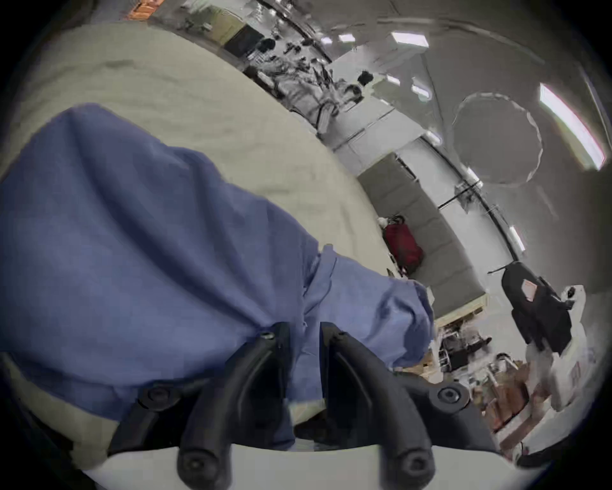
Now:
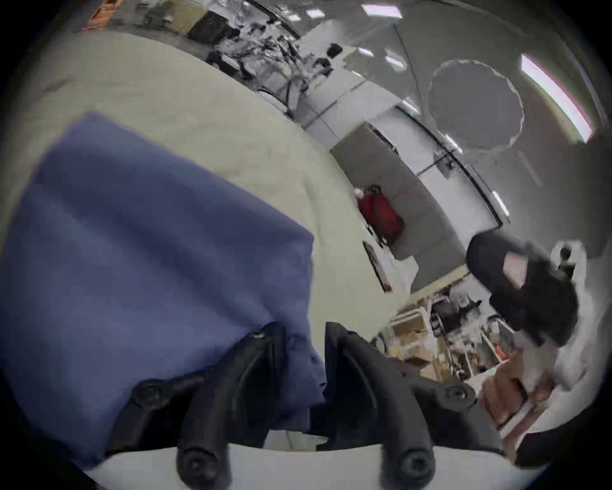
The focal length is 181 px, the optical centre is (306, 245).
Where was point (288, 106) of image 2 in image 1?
[318, 129]
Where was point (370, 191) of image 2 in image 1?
[394, 221]
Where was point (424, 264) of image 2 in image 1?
[439, 297]
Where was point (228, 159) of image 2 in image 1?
[283, 178]
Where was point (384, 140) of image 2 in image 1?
[409, 171]
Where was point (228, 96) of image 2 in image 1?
[273, 116]
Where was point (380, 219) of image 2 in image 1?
[401, 249]
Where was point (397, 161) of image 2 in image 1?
[419, 193]
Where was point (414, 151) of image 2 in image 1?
[437, 184]
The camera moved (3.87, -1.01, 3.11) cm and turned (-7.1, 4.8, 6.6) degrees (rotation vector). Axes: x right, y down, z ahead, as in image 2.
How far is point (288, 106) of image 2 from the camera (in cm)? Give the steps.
Match in image 1: (318, 129)
Lens distortion: too large to triangulate
Depth by eye ≈ 202.6 cm
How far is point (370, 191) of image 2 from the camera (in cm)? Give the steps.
Match in image 1: (394, 221)
Lens distortion: too large to triangulate
Depth by eye ≈ 87.7 cm
